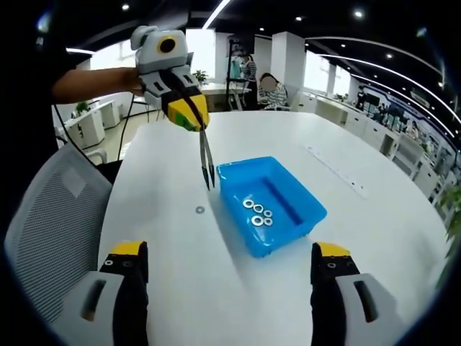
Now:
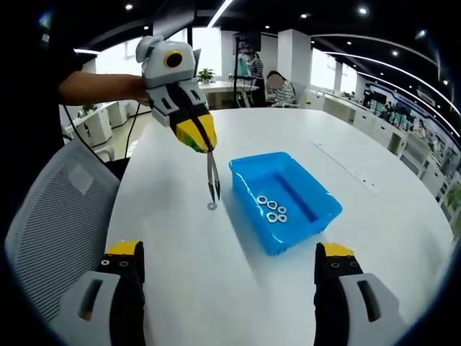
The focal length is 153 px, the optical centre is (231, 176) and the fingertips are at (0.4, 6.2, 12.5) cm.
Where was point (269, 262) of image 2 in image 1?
[255, 264]
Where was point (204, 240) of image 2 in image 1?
[192, 243]
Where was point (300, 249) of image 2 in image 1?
[285, 252]
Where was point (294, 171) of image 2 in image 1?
[280, 176]
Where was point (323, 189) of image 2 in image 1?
[308, 193]
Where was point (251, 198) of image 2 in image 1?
[237, 202]
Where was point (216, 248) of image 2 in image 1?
[204, 251]
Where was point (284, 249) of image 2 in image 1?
[269, 252]
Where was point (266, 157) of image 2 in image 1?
[254, 162]
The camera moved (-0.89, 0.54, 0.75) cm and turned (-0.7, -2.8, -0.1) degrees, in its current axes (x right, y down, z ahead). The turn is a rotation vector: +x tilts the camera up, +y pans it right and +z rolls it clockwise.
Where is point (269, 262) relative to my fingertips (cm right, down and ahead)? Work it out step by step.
Same point in image 1: (255, 264)
Lens distortion: too large to triangulate
Depth ≈ 17.3 cm
Right of the camera ≈ 5.0 cm
Down from the camera ≈ 11.2 cm
Offset = (right, down, depth) − fingertips = (5.0, 11.2, 17.3) − (0.4, 6.2, 12.5) = (4.6, 5.0, 4.8) cm
Would the fingertips close on that exact spot? no
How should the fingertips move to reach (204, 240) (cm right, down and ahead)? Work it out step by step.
Same point in image 1: (192, 243)
Lens distortion: small
Without the rotation = (192, 243) rotated by (0.7, 2.8, 0.1) degrees = (200, 240)
Disparity in x = 200 − 204 = -4 px, too small to triangulate
Depth ≈ 19.9 cm
Right of the camera ≈ -3.7 cm
Down from the camera ≈ 9.0 cm
Offset = (right, down, depth) − fingertips = (-3.7, 9.0, 19.9) − (0.4, 6.2, 12.5) = (-4.1, 2.8, 7.4) cm
Would the fingertips close on that exact spot? no
